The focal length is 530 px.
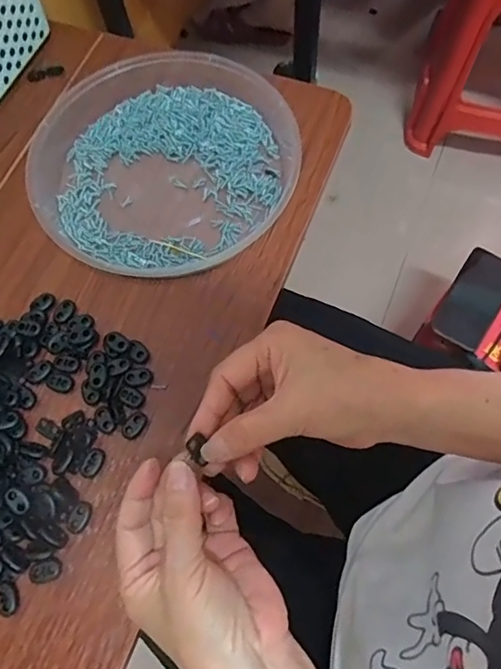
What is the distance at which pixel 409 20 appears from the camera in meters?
1.426

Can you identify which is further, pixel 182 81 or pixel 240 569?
pixel 182 81

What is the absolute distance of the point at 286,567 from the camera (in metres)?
0.503

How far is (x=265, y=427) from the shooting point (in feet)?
0.928

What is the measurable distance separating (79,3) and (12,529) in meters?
0.904

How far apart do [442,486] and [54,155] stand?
1.466ft

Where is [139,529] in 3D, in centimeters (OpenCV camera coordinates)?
(-6.4, 11.2, 30.4)

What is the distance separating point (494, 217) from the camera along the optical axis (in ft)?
3.680

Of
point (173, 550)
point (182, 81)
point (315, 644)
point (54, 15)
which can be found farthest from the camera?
point (54, 15)

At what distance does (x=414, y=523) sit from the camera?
367mm

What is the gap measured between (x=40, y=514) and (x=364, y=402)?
246mm

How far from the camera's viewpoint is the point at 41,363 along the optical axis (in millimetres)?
424

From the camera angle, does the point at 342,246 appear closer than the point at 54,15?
No

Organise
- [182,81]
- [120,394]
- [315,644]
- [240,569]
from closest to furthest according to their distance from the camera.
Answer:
[240,569]
[120,394]
[315,644]
[182,81]

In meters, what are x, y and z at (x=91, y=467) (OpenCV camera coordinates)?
(-0.119, 0.099, 0.392)

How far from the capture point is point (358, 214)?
44.27 inches

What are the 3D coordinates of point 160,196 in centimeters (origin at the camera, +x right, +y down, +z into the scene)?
(-8.3, -12.7, 48.2)

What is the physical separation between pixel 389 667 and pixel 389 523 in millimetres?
106

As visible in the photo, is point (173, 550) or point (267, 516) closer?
point (173, 550)

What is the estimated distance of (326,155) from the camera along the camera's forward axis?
48.5cm

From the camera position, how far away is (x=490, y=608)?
10.22 inches

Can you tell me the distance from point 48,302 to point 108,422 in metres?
0.121

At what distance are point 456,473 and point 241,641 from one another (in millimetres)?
190
